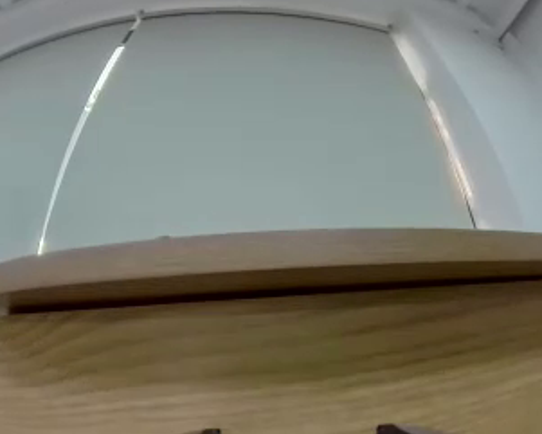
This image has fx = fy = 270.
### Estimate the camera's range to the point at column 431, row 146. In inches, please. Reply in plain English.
About 49.3 inches.

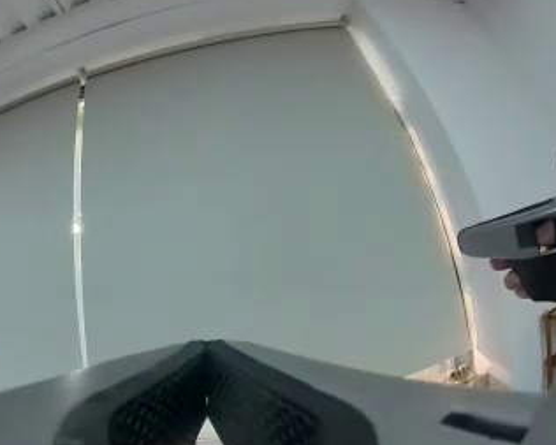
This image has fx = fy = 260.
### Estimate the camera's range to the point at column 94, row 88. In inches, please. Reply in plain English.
About 48.9 inches.

